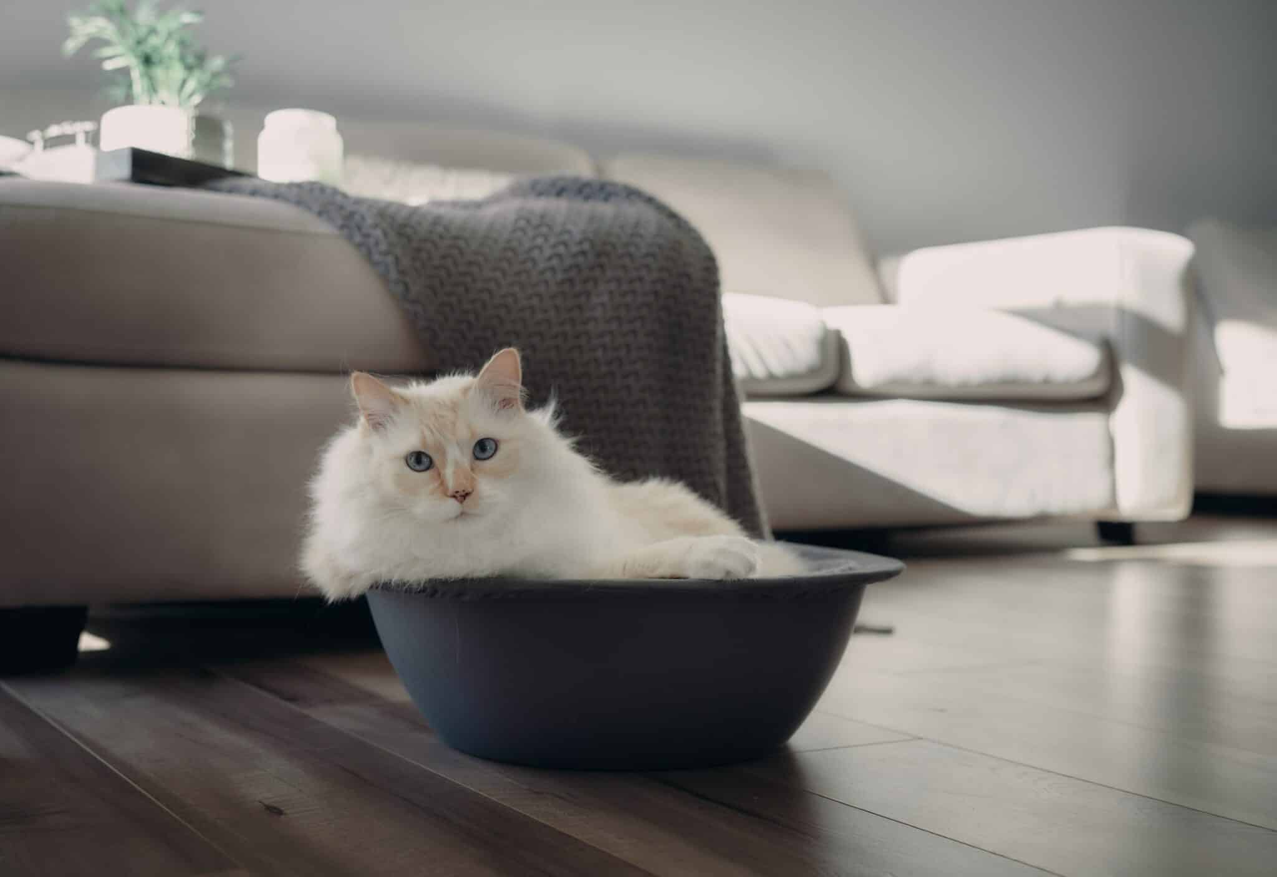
> Distance of the white glass jar at pixel (299,147) from the lens, in m? No need to be exact.
2.2 metres
> To grasp the white glass jar at pixel (299,147), what opening width is needed, in m? No need to be exact.
0.1 metres
> Could you tell me how far apart the white glass jar at pixel (299,147) and the gray knitted blanket at pixel (568,315) really are, in m? No need to be exact.
0.5 metres
> distance from camera to the white ceramic planter at pixel (168,133), in m? No need to be exact.
2.2 metres
